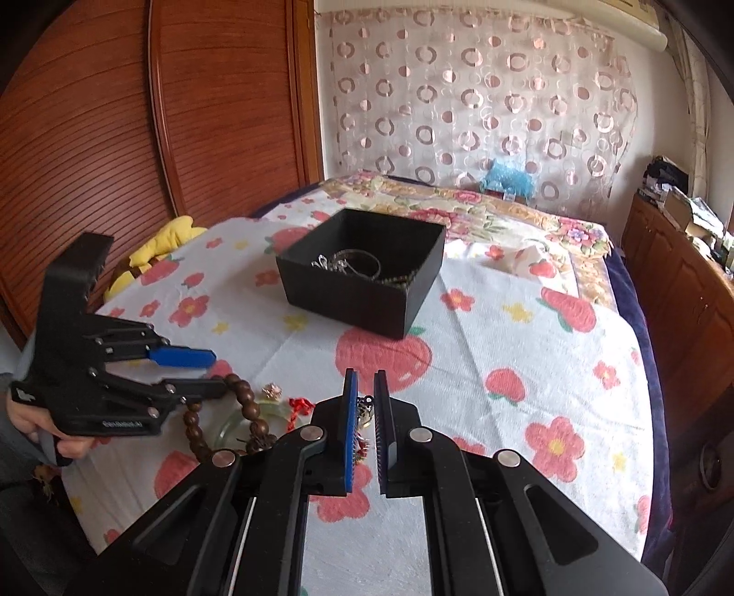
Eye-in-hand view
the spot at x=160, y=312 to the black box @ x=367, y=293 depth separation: 6 cm
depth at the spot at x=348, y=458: 7 cm
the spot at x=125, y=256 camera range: 67 cm
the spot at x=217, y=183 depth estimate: 89 cm
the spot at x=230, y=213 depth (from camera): 101 cm
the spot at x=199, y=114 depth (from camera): 69 cm
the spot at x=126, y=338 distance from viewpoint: 17 cm
